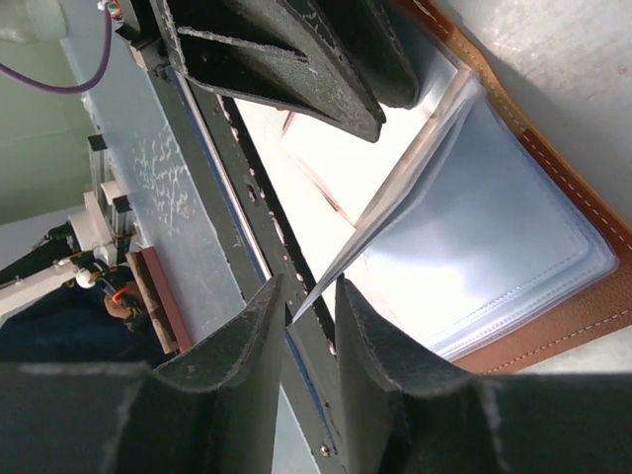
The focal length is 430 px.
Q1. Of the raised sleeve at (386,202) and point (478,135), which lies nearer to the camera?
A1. point (478,135)

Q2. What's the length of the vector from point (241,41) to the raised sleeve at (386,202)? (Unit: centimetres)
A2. 8.2

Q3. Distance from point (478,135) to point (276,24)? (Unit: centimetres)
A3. 7.5

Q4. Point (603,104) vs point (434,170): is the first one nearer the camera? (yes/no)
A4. yes

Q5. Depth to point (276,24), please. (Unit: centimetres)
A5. 13.8

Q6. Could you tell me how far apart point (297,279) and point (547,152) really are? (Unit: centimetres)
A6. 19.6

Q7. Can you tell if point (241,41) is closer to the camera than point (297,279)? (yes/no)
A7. yes

